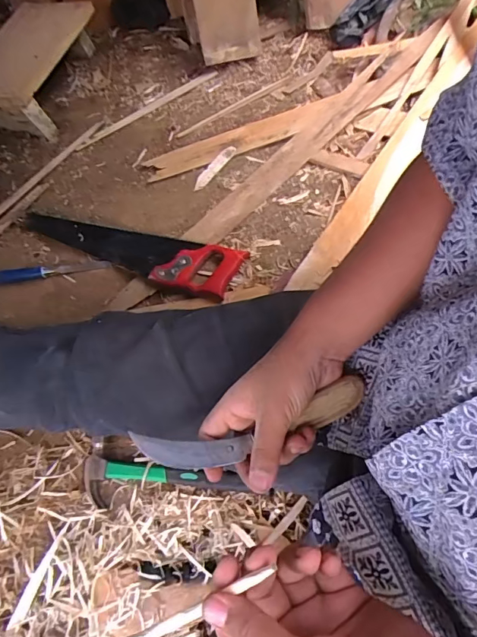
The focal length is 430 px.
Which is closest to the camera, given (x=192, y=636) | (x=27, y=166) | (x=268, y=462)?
(x=268, y=462)

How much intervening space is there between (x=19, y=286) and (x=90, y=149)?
0.336m

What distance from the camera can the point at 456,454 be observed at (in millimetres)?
227

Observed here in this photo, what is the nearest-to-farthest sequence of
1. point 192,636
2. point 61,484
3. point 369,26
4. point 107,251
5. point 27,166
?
point 192,636
point 61,484
point 107,251
point 369,26
point 27,166

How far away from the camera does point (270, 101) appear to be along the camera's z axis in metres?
0.874

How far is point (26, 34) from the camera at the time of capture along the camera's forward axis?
0.941 meters

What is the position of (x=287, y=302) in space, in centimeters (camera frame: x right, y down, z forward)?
(5.4, -1.7, 47.6)

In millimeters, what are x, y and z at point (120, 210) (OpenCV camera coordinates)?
(-225, -205, 818)

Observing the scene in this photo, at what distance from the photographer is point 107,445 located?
0.623m

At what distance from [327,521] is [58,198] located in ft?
2.651

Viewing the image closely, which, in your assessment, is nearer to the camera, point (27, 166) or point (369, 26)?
point (369, 26)

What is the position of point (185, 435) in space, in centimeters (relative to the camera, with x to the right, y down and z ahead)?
(-5.6, 12.4, 45.9)

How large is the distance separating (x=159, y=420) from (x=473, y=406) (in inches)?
13.18

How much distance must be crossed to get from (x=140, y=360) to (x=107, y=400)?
2.53 inches

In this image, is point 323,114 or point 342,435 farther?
point 323,114

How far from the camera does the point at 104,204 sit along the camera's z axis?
84.9 centimetres

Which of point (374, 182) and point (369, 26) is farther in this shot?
point (369, 26)

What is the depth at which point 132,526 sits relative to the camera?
0.576m

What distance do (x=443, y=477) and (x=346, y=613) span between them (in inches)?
4.07

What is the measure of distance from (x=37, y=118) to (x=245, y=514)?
89.7 cm

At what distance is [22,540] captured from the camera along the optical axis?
60.4 cm

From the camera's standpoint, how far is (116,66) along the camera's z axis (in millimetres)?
1029

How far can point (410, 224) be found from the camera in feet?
1.126
